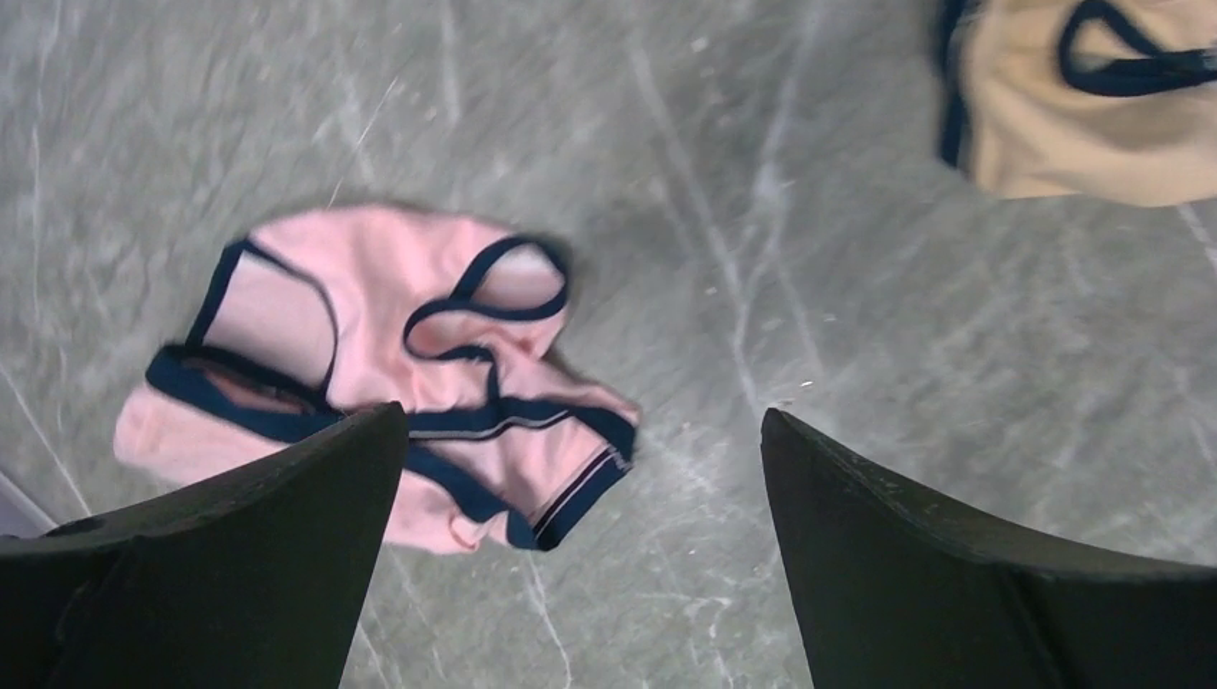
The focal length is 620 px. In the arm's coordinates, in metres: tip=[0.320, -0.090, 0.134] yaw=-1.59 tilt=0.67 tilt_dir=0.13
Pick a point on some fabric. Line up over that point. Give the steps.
Fabric: at (1079, 78)
Spot straight below the gripper: (629, 326)
Offset right in the picture ≈ 0.162 m
Offset up in the picture ≈ 0.097 m
Picture right, in the arm's axes = (cos(yaw), sin(yaw)) = (cos(-1.59), sin(-1.59)) = (-0.019, -1.000)
Picture up, in the arm's axes = (-sin(yaw), cos(yaw)) = (1.000, -0.019)
Move = offset right · picture right + offset up · picture up = 0.162 · (-0.019, -1.000) + 0.097 · (1.000, -0.019) = (0.094, -0.164) m
Target = tip + move = (0.320, -0.090) + (0.094, -0.164) = (0.414, -0.254) m
Distance to move = √(0.094² + (-0.164)²) = 0.189 m
Lined up already (within 0.02 m)? 0.189 ≥ 0.02, so no
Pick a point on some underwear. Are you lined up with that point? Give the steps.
Underwear: at (378, 305)
Spot straight below the gripper: (629, 326)
Offset right in the picture ≈ -0.108 m
Offset up in the picture ≈ 0.008 m
Picture right, in the arm's axes = (cos(yaw), sin(yaw)) = (cos(-1.59), sin(-1.59)) = (-0.019, -1.000)
Picture up, in the arm's axes = (-sin(yaw), cos(yaw)) = (1.000, -0.019)
Move = offset right · picture right + offset up · picture up = -0.108 · (-0.019, -1.000) + 0.008 · (1.000, -0.019) = (0.010, 0.108) m
Target = tip + move = (0.320, -0.090) + (0.010, 0.108) = (0.330, 0.018) m
Distance to move = √(0.010² + 0.108²) = 0.108 m
Lined up (within 0.02 m)? 0.108 ≥ 0.02, so no
